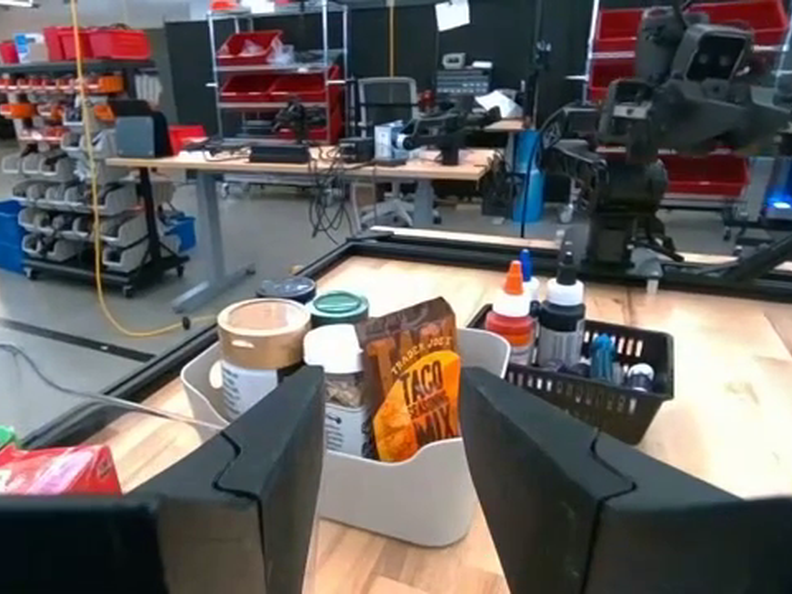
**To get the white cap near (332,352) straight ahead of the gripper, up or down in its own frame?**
down

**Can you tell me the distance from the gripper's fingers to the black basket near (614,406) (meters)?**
0.320 m

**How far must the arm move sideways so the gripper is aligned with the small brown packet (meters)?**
right: 0.026 m

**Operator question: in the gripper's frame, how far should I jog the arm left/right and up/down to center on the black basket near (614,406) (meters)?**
right: 0.176 m / down: 0.140 m

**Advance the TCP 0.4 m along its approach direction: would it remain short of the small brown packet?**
no

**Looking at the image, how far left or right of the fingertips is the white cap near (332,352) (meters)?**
left: 0.018 m

